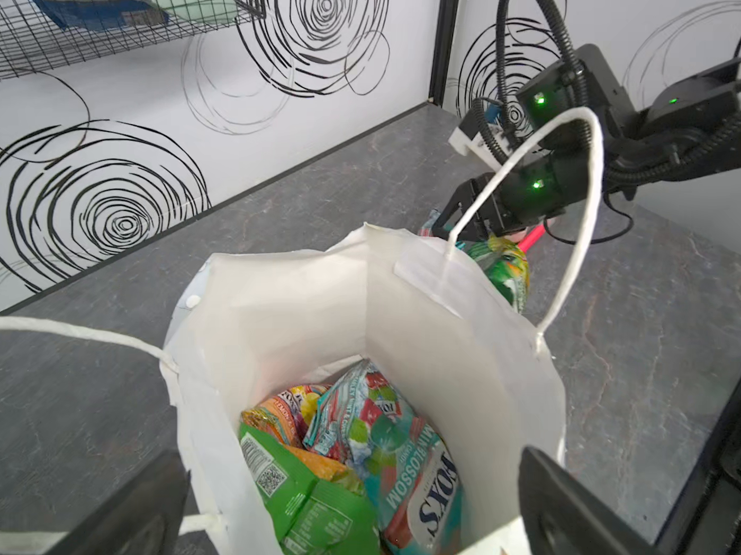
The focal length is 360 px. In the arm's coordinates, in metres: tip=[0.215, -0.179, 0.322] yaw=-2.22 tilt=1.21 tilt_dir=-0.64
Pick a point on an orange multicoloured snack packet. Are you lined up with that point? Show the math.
Orange multicoloured snack packet: pixel (285, 413)
Spot straight below the gripper: (359, 548)
Offset right in the picture ~ -0.066 m
Offset up in the picture ~ 0.097 m
Picture right, in the arm's axes = (cos(yaw), sin(yaw)) = (cos(-2.22), sin(-2.22)) = (-0.605, -0.797)
Picture up, in the arm's axes = (-sin(yaw), cos(yaw)) = (0.797, -0.605)
Move = offset right * picture right + offset up * picture up = -0.066 * (-0.605, -0.797) + 0.097 * (0.797, -0.605) = (0.117, -0.006) m
New position = tip + move = (0.215, -0.179) + (0.117, -0.006) = (0.332, -0.185) m
Length of the move = sqrt(0.117**2 + (-0.006)**2) = 0.117 m
Lined up (within 0.02 m)? 0.117 >= 0.02, so no
